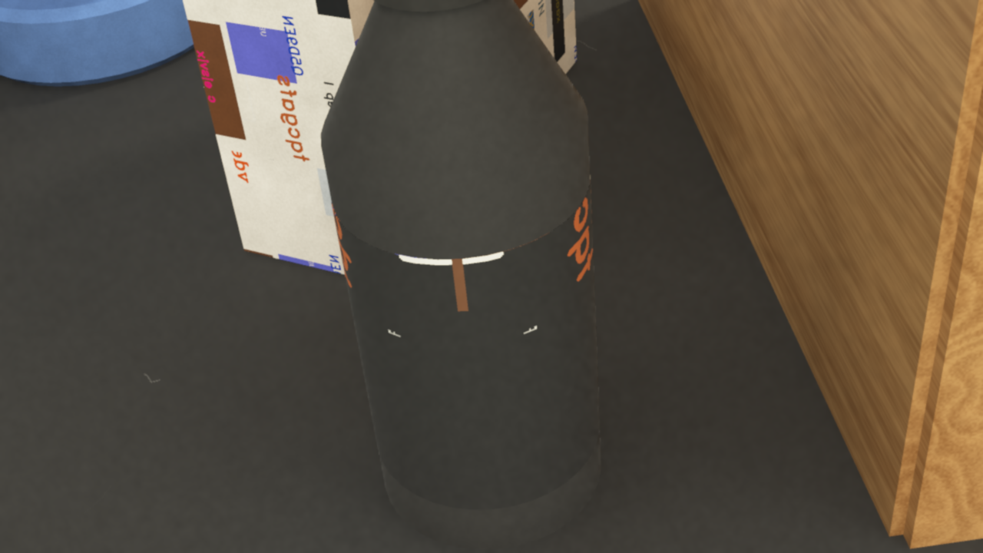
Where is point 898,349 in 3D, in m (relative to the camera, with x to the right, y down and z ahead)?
(0.093, 0.017, 0.294)

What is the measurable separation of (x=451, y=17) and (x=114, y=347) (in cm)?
19.7

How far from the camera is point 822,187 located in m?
0.33

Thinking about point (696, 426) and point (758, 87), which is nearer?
point (696, 426)

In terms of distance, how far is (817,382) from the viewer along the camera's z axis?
362 mm

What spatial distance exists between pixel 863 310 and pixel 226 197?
0.24 meters

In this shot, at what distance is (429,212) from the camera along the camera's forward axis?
0.26 m

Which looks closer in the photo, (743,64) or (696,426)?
(696,426)

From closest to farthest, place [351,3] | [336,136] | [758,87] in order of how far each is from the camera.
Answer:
[336,136]
[351,3]
[758,87]

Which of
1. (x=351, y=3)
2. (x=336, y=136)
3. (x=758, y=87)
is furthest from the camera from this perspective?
(x=758, y=87)

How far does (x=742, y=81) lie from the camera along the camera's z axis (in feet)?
1.31

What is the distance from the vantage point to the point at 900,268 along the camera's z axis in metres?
0.28

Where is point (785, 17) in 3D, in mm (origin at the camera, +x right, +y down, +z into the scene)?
(79, -70, 347)

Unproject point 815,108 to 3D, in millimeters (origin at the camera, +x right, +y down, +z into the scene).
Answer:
(83, -43, 331)

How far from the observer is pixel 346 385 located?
377mm

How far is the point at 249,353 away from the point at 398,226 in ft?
0.46

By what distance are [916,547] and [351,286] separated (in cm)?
15.1

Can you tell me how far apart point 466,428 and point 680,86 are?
23.8cm

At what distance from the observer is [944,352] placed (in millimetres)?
275

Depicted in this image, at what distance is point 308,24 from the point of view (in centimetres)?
36.1

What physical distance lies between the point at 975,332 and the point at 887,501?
0.201 feet

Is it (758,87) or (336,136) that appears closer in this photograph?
(336,136)

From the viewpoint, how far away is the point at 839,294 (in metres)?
0.33
